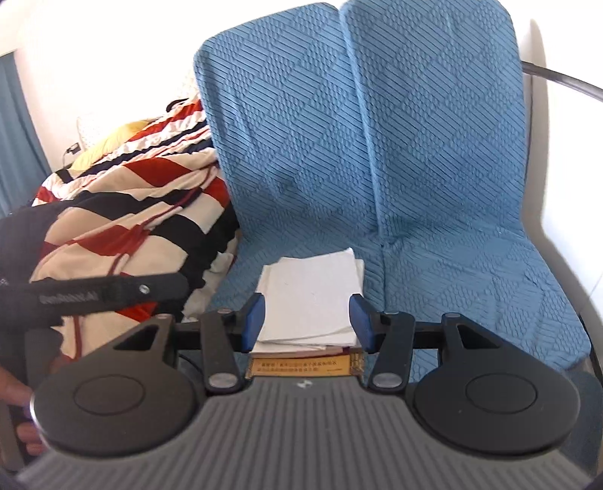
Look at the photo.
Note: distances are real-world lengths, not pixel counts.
How far off is pixel (91, 81) from pixel (100, 54)? -> 23.4 cm.
Do you think pixel (485, 52) or pixel (91, 81) is closer to the camera? -> Pixel (485, 52).
I'd like to know the distance between pixel (349, 363) and pixel (485, 52). -> 58.3 cm.
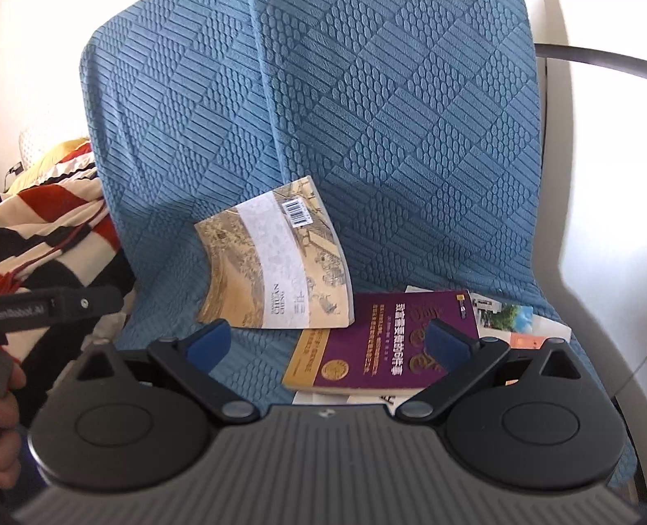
How far off is pixel (307, 5) from pixel (174, 73)? -> 20.1 cm.
Do you think pixel (378, 279) or pixel (307, 5) is closer to the camera? -> Pixel (307, 5).
I'd like to know the distance between pixel (378, 279) and pixel (147, 85). -> 43.7 cm.
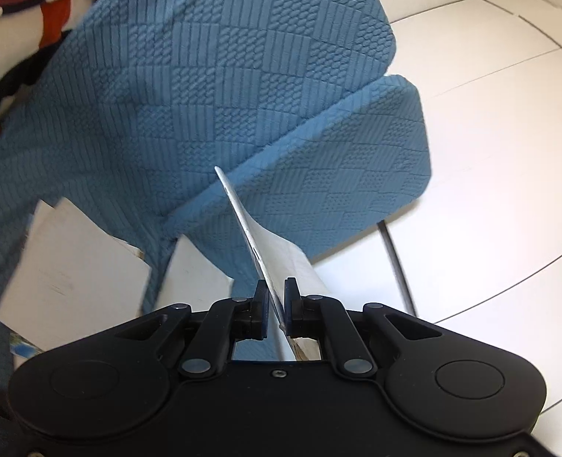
How far off is pixel (218, 330) from pixel (172, 213)? -> 46.9 cm.
Do you think pixel (218, 330) or pixel (353, 165) is closer to the camera? -> Pixel (218, 330).
I'd like to know the distance between pixel (66, 135) and pixel (279, 120). -> 35.7 cm.
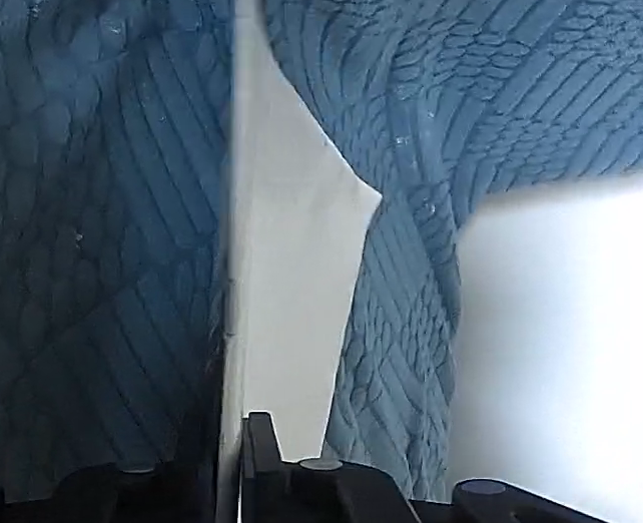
How far off is pixel (203, 218) from pixel (32, 176)? -> 6.4 cm.
Do you think pixel (32, 176) or pixel (622, 159) is closer to the camera? -> Pixel (32, 176).
I'd like to know the distance between pixel (514, 121) and pixel (586, 467). -> 31.5 cm.
